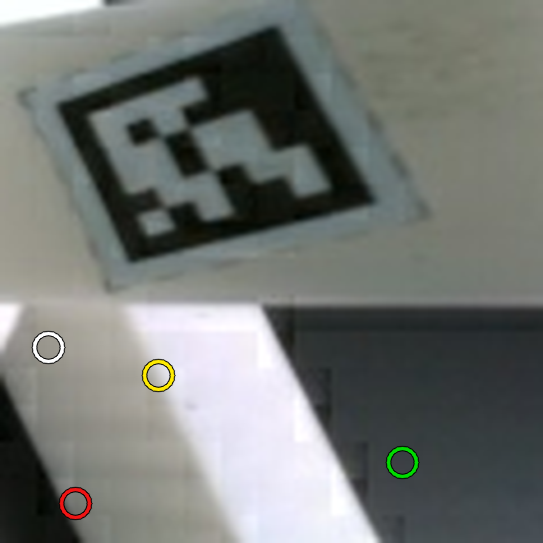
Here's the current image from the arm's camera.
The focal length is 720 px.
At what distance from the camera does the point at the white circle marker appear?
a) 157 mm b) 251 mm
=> a
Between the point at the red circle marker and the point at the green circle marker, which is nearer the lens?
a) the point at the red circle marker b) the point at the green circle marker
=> a
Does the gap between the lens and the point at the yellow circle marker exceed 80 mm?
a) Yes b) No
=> a
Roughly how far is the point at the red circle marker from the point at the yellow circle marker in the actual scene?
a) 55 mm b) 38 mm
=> b
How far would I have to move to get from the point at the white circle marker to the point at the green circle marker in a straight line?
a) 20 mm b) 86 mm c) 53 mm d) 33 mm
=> b
